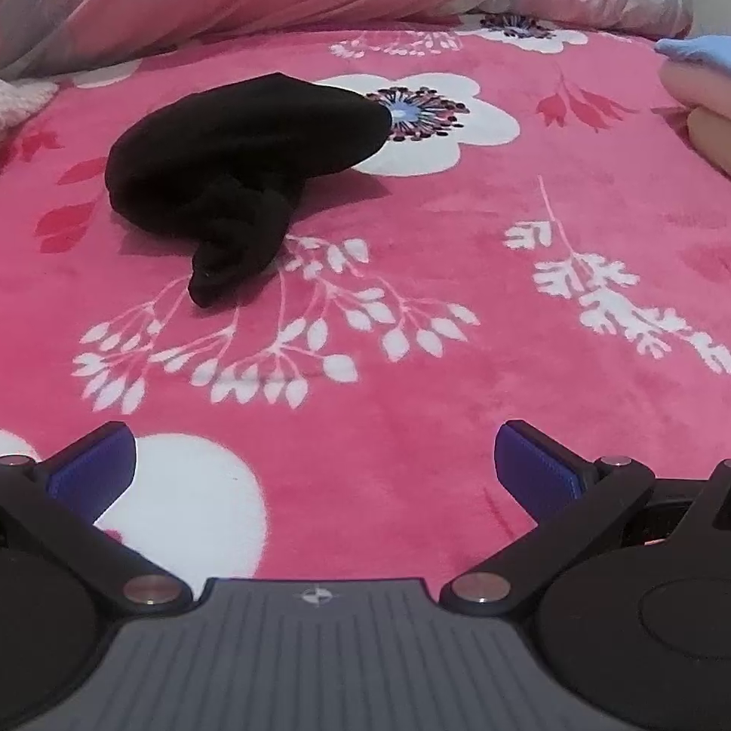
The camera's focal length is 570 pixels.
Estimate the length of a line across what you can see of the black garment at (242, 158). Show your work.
Real size ~ 15.1 cm
Opposite edges: (156, 234), (325, 87)
Apparent size = sqrt((325 - 156)**2 + (234 - 87)**2) = 224 px
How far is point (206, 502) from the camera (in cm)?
21.6
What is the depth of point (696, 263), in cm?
32.6
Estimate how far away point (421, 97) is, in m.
0.56
